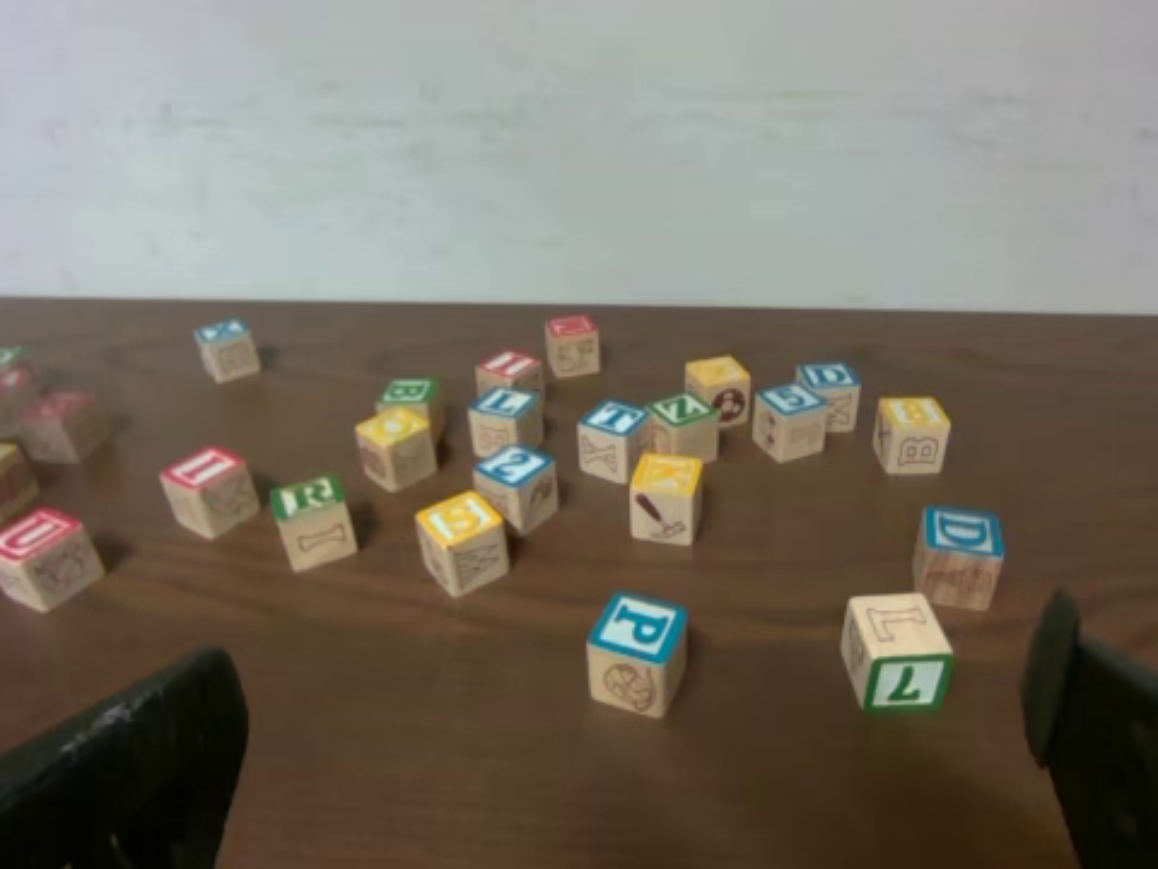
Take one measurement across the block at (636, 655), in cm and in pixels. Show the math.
Actual span ~ 4.2 cm
Endpoints: (623, 709), (650, 599)
Span in pixels = sqrt((650 - 623)**2 + (709 - 599)**2) = 113 px
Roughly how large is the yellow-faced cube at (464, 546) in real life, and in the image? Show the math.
Actual span ~ 4.1 cm
Endpoints: (446, 500), (481, 585)
Span in pixels = sqrt((481 - 446)**2 + (585 - 500)**2) = 92 px
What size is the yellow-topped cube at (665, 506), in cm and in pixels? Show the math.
Actual span ~ 4.0 cm
Endpoints: (663, 541), (668, 457)
Span in pixels = sqrt((668 - 663)**2 + (541 - 457)**2) = 84 px
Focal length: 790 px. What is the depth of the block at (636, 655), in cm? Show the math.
Distance from the camera = focal length * actual span / span in pixels = 790 * 4.2 / 113 = 29.4 cm
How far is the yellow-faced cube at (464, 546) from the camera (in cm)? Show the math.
Distance from the camera = focal length * actual span / span in pixels = 790 * 4.1 / 92 = 35.2 cm
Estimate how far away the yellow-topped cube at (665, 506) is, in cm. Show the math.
Distance from the camera = focal length * actual span / span in pixels = 790 * 4.0 / 84 = 37.6 cm
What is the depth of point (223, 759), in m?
0.088
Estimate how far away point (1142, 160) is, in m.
0.534
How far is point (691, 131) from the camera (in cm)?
55.2
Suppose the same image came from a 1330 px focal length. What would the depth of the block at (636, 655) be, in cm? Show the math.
Distance from the camera = focal length * actual span / span in pixels = 1330 * 4.2 / 113 = 49.4 cm
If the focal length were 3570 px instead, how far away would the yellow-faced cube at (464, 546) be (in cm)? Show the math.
Distance from the camera = focal length * actual span / span in pixels = 3570 * 4.1 / 92 = 159.1 cm
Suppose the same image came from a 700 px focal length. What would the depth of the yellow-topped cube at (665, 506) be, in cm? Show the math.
Distance from the camera = focal length * actual span / span in pixels = 700 * 4.0 / 84 = 33.3 cm
